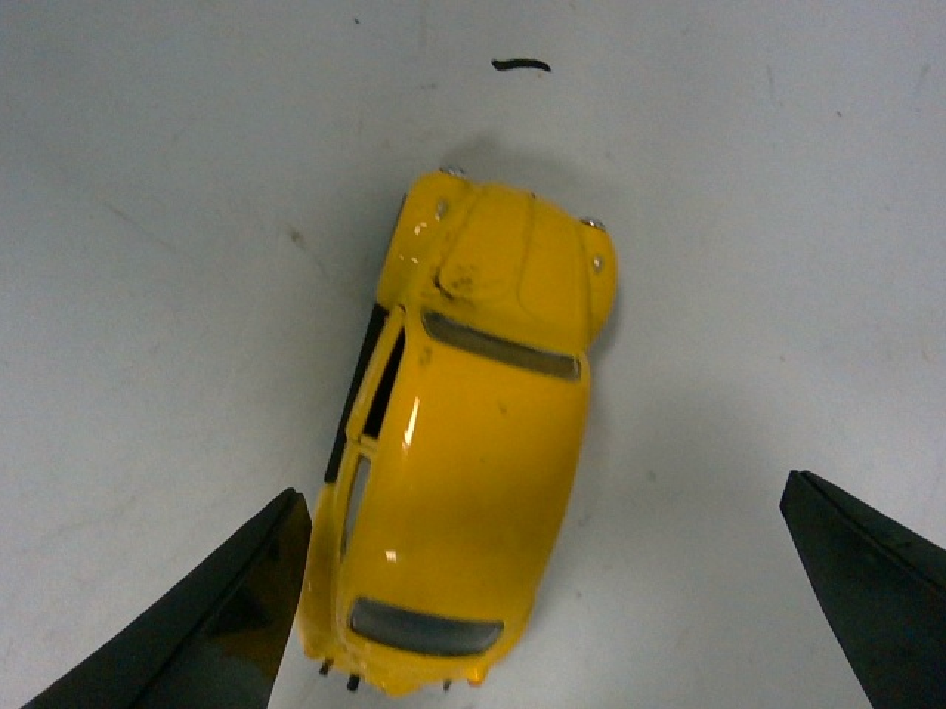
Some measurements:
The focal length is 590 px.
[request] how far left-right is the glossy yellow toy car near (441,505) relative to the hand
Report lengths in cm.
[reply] 1.3 centimeters to the left
